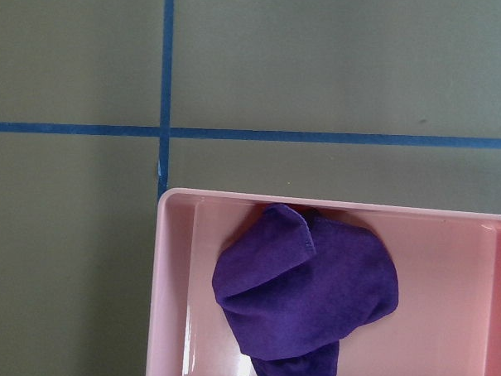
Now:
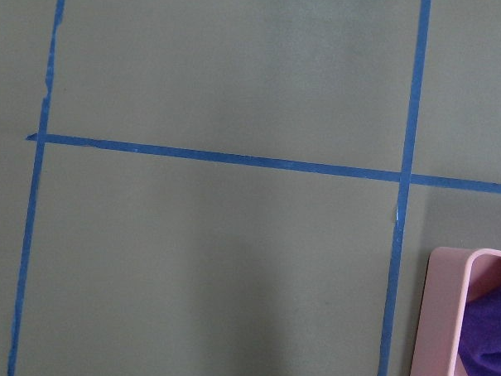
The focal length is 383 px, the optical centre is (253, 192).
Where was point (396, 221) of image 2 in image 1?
[159, 177]
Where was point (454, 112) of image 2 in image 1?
[207, 61]
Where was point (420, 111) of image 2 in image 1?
[174, 62]
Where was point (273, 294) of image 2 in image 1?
[43, 263]
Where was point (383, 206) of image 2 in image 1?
[145, 163]
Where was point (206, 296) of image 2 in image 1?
out of view
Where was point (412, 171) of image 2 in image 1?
[171, 125]
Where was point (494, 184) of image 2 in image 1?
[251, 131]
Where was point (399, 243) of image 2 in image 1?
hidden
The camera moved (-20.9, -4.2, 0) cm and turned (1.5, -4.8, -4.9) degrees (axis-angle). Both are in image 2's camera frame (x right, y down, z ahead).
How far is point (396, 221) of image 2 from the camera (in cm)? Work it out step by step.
In image 1: (159, 177)
Lens distortion: small
Without the rotation = (159, 177) rotated by (-1.5, 4.8, 4.9) degrees = (194, 181)
Disparity in x = 194 - 396 = -202 px
Pixels from centre = 194 - 253 = -59 px
Depth = (focal length × move right - pixels from centre × move ahead) / disparity = (383 × (-20.9) - (-59) × 0) / (-202) = (-8004.7 - 0) / (-202) = -8004.7 / (-202) = 39.6 cm
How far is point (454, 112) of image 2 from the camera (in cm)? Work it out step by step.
In image 1: (207, 61)
Lens distortion: small
Without the rotation = (207, 61) rotated by (-1.5, 4.8, 4.9) degrees = (250, 71)
Disparity in x = 250 - 454 = -204 px
Pixels from centre = 250 - 253 = -3 px
Depth = (focal length × move right - pixels from centre × move ahead) / disparity = (383 × (-20.9) - (-3) × 0) / (-204) = (-8004.7 - 0) / (-204) = -8004.7 / (-204) = 39.2 cm
